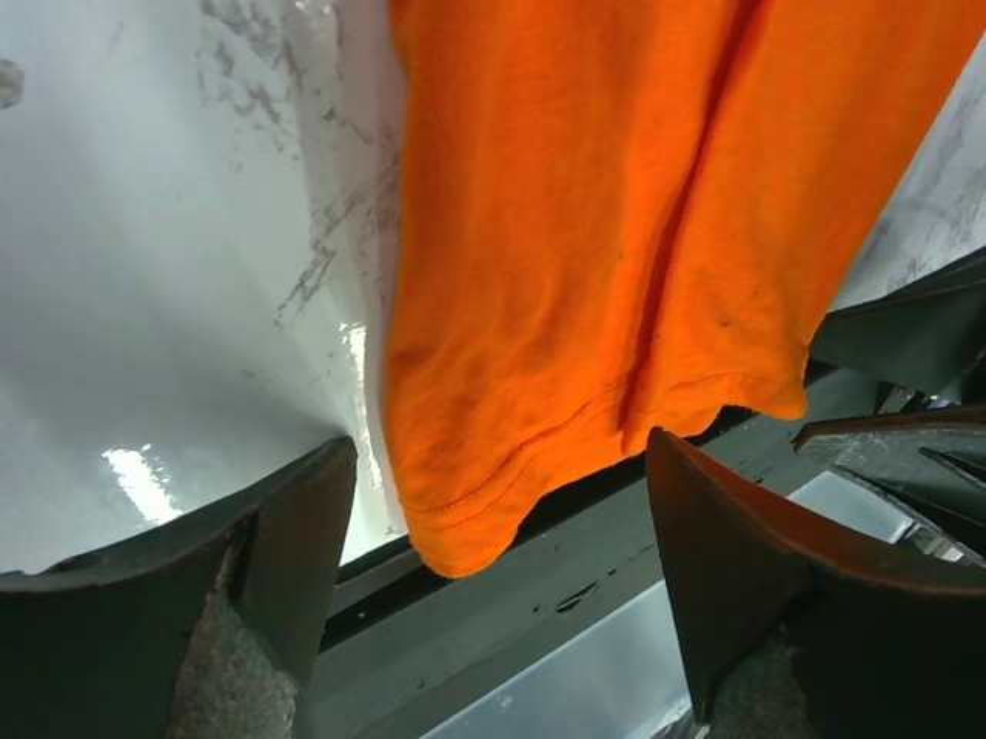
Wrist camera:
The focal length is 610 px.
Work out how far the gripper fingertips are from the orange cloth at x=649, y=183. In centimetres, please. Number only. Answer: 7.4
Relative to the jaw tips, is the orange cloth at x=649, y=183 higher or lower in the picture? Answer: higher
